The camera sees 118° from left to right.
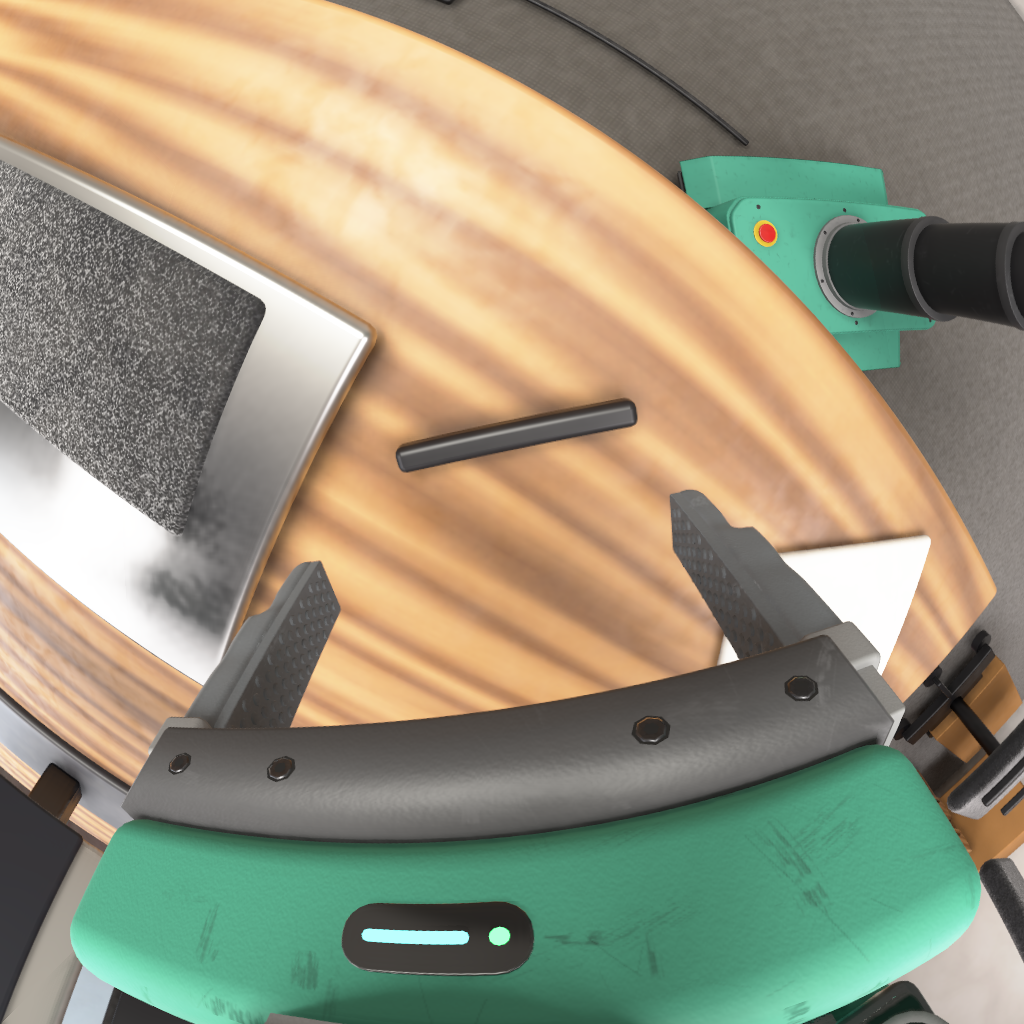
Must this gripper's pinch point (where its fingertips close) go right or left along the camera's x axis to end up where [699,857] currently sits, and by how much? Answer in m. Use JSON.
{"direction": "right", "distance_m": 0.023}

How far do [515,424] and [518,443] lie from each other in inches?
0.42

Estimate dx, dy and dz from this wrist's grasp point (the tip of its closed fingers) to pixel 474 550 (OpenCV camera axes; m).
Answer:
(-0.019, 0.011, 0.164)

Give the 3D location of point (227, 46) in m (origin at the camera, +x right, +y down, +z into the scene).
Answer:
(-0.177, -0.290, 0.172)

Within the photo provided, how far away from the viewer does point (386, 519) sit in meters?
0.31

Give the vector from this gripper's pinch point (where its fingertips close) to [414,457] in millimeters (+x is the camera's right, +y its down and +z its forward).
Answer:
(-50, -44, 121)

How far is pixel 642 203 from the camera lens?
232mm

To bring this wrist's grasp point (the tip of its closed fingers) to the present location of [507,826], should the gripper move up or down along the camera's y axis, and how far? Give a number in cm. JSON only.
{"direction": "down", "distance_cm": 2.1}

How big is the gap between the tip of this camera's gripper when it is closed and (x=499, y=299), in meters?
0.17

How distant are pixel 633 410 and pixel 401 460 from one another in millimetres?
133

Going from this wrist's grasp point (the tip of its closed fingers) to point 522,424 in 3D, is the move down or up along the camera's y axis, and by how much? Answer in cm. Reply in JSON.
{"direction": "up", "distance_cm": 6.2}

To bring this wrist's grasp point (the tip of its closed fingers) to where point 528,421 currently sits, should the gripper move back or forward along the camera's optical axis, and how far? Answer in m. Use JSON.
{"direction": "forward", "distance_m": 0.117}

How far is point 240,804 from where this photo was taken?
0.05m

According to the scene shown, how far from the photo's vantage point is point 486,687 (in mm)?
366

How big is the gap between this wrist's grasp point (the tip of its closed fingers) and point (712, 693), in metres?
0.10

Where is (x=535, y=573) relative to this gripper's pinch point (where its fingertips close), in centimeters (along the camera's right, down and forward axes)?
(2.1, 2.7, 17.2)

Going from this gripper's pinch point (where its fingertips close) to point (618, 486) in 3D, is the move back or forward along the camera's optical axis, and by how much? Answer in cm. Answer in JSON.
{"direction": "forward", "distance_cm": 14.8}

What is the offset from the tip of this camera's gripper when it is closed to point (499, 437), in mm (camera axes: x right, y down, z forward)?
(-2, -55, 118)

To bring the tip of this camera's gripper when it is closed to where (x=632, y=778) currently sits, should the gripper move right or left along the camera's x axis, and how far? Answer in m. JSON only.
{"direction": "right", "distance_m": 0.019}

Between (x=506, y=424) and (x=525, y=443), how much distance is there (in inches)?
0.59
